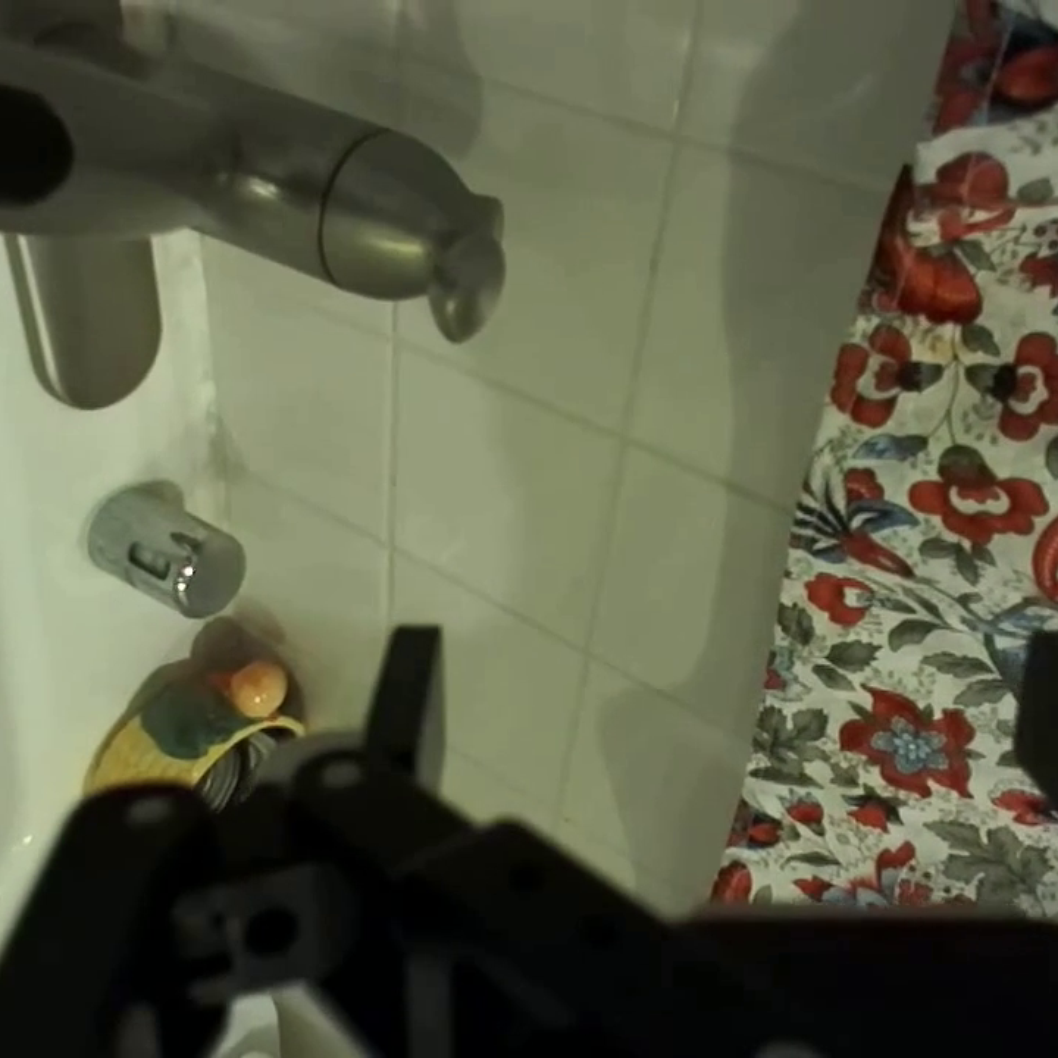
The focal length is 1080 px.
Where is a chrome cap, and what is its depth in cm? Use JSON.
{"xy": [165, 551], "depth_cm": 48.1}
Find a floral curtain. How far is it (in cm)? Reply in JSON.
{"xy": [972, 506], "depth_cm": 25.2}
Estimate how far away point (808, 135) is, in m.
0.313
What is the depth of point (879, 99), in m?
0.297
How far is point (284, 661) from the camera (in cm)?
60.7
